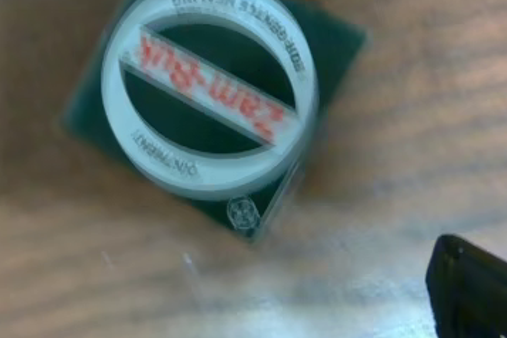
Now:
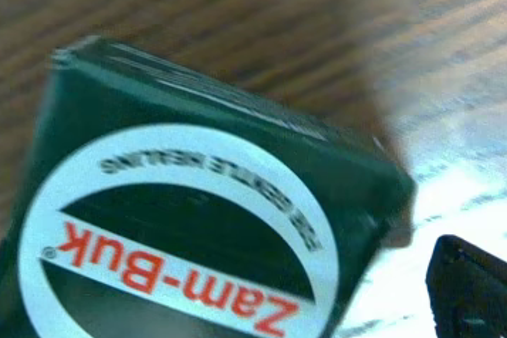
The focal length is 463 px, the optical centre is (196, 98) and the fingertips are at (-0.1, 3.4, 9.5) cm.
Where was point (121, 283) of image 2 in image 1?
[169, 81]
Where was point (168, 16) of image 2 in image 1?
out of view
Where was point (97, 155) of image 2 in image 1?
out of view
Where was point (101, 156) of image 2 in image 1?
out of view
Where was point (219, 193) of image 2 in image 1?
[241, 23]
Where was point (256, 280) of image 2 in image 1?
[257, 87]
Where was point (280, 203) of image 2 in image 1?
[280, 35]
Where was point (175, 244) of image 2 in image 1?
[207, 54]
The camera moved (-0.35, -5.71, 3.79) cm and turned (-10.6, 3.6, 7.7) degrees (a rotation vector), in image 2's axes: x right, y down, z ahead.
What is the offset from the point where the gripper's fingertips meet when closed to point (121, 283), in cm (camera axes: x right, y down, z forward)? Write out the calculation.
Same point in image 1: (169, 81)
Lens distortion: small
Corrected for the turn = (169, 81) rotated by (10.6, -3.6, -7.7) degrees = (131, -1)
Disparity in y = -1 - 283 = -284 px
Pixels from centre = -1 - 98 = -99 px
Depth = (focal length * move down - pixels from centre * move ahead) / disparity = (463 * (-5.71) - (-99) * 3.79) / (-284) = (-2643.73 - (-375.21)) / (-284) = -2268.52 / (-284) = 8.0 cm
Right of the camera = (x - centre x) * depth / focal length = (121 - 196) * 8.0 / 463 = -1.3 cm
Down from the camera = (y - centre y) * depth / focal length = (283 - 98) * 8.0 / 463 = 3.2 cm
From the fingertips = (right, down, depth) - fingertips = (-1.3, 3.2, 8.0) - (-0.1, 3.4, 9.5) = (-1.2, -0.2, -1.5) cm
Between the fingers? yes
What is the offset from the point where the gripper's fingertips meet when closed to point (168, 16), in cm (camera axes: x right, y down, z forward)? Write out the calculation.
Same point in image 1: out of view, so can't triangulate
Estimated depth: about 9.8 cm
Right of the camera = (x - centre x) * depth / focal length = (168 - 196) * 9.8 / 463 = -0.6 cm
Down from the camera = (y - centre y) * depth / focal length = (16 - 98) * 9.8 / 463 = -1.7 cm
From the fingertips = (right, down, depth) - fingertips = (-0.6, -1.7, 9.8) - (-0.1, 3.4, 9.5) = (-0.5, -5.1, 0.3) cm
Between the fingers? no
